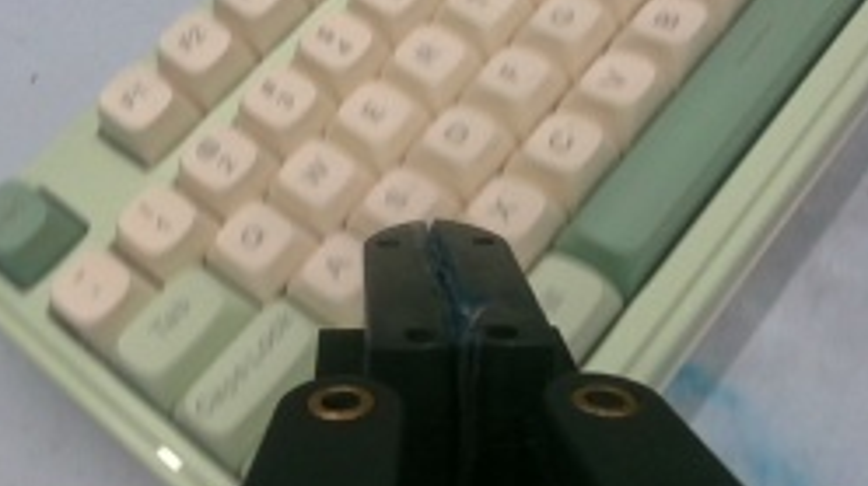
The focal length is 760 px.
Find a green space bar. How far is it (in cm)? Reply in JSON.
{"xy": [642, 204], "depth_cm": 14.3}
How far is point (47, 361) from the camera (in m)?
0.156
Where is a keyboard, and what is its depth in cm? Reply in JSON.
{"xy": [582, 82], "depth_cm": 15.6}
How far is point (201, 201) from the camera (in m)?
0.161
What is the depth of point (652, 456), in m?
0.070
